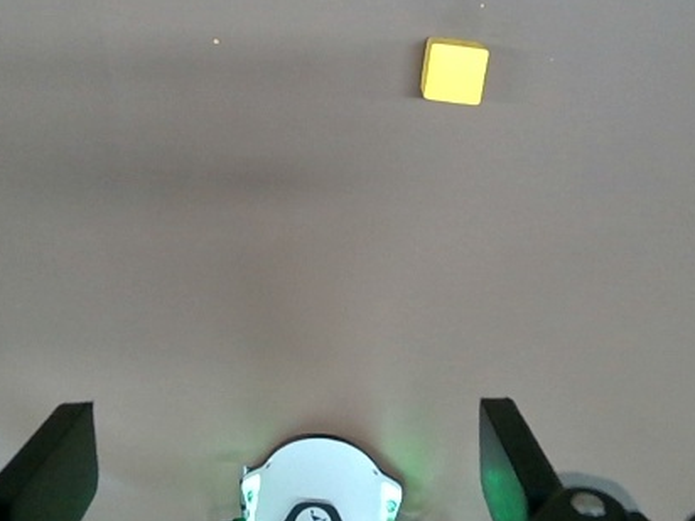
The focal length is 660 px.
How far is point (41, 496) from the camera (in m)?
0.121
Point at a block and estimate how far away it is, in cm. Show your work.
Position in the image: (456, 71)
Edges: (422, 67), (486, 75)
Span in the image = sqrt((486 - 422)^2 + (75 - 67)^2) = 64 px
Real span ≈ 5.5 cm
Distance from the camera = focal length * real span / span in the image = 660 * 5.5 / 64 = 56.7 cm
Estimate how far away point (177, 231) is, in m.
0.687
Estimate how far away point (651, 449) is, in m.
0.735
